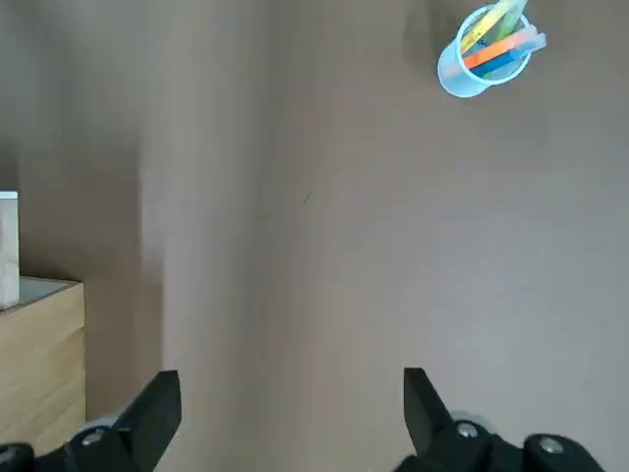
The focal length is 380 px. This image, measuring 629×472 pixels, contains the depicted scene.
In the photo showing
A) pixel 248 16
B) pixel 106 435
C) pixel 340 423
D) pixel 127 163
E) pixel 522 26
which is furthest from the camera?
pixel 340 423

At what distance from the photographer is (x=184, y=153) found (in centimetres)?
58.0

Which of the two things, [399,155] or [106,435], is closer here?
[106,435]

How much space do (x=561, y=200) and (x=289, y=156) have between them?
412mm

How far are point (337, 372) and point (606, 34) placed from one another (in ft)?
2.07

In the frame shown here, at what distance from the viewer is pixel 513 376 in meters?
0.61

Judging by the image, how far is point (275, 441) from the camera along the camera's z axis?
2.122ft

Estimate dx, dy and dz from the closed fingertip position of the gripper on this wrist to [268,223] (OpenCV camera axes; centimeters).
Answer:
(-6.4, -7.6, 43.4)

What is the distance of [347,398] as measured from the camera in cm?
62.9

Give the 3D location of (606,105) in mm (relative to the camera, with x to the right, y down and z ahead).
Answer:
(417, -189, 541)

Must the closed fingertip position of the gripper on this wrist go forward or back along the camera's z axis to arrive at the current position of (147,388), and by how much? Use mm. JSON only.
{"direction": "back", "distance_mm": 33}

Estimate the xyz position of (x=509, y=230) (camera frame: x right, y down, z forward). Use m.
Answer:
(0.294, -0.011, 0.575)

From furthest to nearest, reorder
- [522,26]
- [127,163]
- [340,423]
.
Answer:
1. [340,423]
2. [127,163]
3. [522,26]

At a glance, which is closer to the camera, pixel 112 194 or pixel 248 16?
pixel 248 16

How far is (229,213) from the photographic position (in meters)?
0.59

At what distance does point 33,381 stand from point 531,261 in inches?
29.17

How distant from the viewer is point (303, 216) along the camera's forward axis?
0.59 m

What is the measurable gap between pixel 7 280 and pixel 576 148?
0.80 metres

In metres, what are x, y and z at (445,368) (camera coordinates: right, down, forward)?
(0.210, 0.211, 0.613)

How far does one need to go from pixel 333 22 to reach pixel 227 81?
175mm

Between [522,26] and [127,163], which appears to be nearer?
[522,26]

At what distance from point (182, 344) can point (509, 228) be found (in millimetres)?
551

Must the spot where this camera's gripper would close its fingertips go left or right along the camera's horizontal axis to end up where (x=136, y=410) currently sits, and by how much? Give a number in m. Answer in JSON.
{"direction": "left", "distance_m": 0.044}

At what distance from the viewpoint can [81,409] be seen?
63.7cm

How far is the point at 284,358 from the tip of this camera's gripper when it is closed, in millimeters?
491

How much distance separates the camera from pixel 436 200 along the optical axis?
0.57m

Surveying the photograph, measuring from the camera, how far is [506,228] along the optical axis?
0.57 metres
